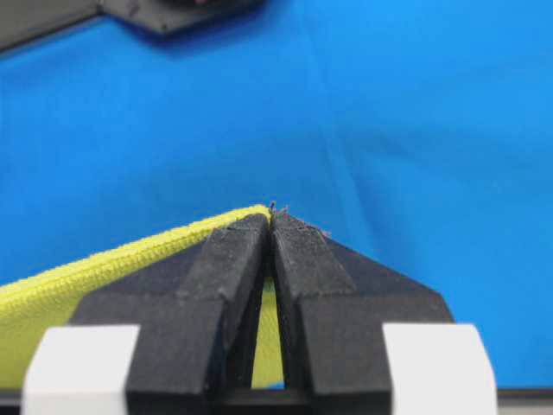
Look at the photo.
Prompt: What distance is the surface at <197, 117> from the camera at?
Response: 34.3 cm

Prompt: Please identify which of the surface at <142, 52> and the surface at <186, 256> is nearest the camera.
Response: The surface at <186, 256>

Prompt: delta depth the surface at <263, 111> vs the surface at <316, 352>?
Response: 25.6 cm

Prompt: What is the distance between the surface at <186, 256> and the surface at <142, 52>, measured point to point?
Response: 29.8 cm

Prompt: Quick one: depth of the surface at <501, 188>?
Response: 27.9 cm

